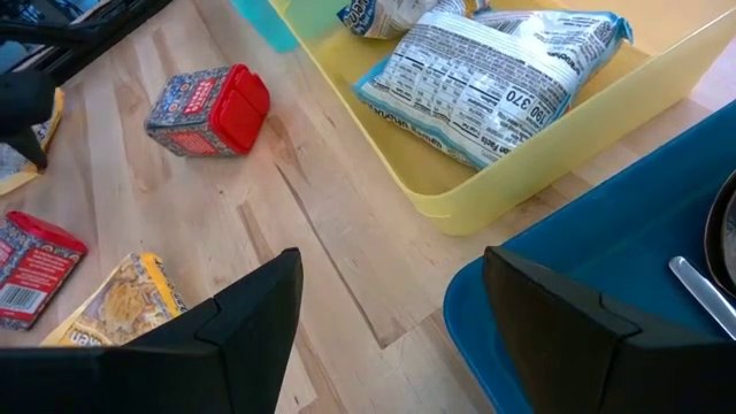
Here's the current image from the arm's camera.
**Question:** If the small red spice box at pixel x=205, y=120 were pushed sideways toward the image's nearest edge, would it go left or right?
**Answer:** left

**Question:** If the arm jogs its gripper a bit to the right in the camera image, does that move it toward or away from the silver metal handle?
**Answer:** toward

**Question:** Which side of centre, right or left, is the only one the silver metal handle is present in?
**Answer:** right

